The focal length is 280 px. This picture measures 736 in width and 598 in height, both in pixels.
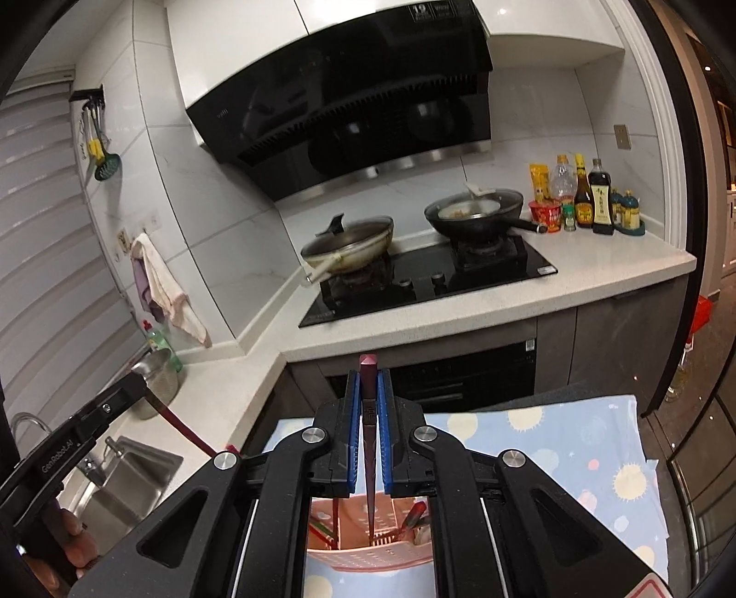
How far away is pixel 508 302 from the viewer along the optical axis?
615 millimetres

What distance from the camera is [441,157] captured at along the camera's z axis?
92.0 centimetres

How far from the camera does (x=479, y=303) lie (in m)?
0.652

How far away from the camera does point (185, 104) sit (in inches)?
23.90

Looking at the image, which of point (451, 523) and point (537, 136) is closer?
point (451, 523)

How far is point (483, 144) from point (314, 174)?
2.091 feet

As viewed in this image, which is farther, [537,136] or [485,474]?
[537,136]

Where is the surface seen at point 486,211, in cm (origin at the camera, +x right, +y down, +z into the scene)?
(35.2, -29.4, 77.2)

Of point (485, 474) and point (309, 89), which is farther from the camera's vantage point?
point (309, 89)

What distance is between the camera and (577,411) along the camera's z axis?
1.192ft

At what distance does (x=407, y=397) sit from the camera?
2.618 feet

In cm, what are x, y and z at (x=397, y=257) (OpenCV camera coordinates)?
(10.7, -19.9, 109.4)

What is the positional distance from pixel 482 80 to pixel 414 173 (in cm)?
47.7

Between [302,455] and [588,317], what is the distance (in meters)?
0.784

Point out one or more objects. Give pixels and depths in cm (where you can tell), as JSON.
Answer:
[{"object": "blue patterned cloth", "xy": [575, 442], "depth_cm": 32.4}, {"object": "pink basket", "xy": [368, 559]}]

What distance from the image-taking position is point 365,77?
582 millimetres

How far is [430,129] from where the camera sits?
822mm

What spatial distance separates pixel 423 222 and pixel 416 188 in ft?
0.477
